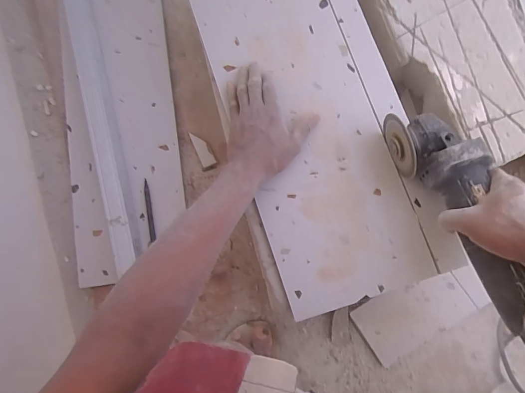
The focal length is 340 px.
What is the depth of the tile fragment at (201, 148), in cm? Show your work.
Edges: (189, 132), (205, 169)
True span ~ 7.2 cm
Apparent span = sqrt((205 - 189)**2 + (169 - 132)**2) = 40 px
Depth = focal length * true span / apparent span = 340 * 7.2 / 40 = 61.2 cm
